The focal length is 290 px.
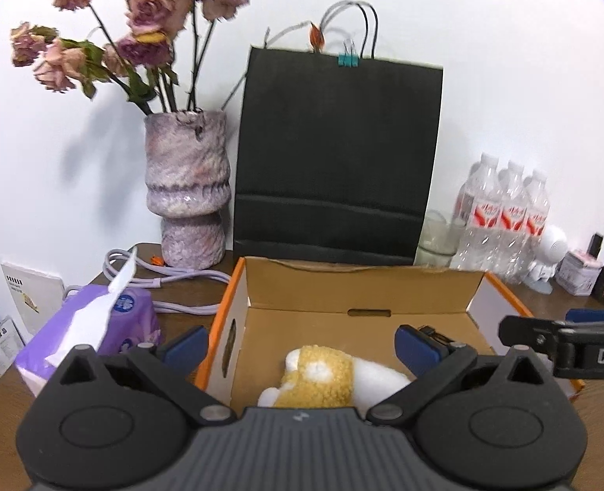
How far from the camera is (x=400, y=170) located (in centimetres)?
35.4

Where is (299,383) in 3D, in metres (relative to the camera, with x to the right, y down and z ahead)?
(-0.002, 0.102, 0.201)

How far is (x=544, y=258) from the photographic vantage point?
0.443 meters

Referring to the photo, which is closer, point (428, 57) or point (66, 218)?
point (428, 57)

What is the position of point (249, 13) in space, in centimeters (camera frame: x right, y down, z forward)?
(-8.8, -39.2, 37.3)

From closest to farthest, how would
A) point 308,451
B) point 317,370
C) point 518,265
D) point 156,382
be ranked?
1. point 308,451
2. point 156,382
3. point 317,370
4. point 518,265

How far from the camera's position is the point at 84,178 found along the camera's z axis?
0.510 metres

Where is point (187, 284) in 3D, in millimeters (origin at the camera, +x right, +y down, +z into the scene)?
(-169, 57, 405)

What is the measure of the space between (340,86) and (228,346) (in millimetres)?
328

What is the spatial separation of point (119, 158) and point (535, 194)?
2.678 ft

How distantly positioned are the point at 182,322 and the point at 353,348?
20.9 centimetres

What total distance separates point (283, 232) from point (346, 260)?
0.313 ft

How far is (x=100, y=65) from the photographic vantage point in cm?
26.3

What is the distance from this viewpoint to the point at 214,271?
0.418 metres

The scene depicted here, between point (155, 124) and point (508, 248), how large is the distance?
24.46 inches

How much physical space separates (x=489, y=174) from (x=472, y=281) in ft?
0.657

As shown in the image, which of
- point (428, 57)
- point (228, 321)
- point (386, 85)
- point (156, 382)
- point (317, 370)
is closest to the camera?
point (156, 382)

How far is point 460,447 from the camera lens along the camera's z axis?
4.1 cm

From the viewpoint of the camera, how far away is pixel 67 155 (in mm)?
489

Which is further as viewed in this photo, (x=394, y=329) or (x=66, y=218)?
(x=66, y=218)

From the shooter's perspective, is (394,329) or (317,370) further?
(394,329)

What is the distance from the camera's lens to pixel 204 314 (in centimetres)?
34.7

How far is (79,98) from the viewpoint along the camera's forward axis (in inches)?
17.28
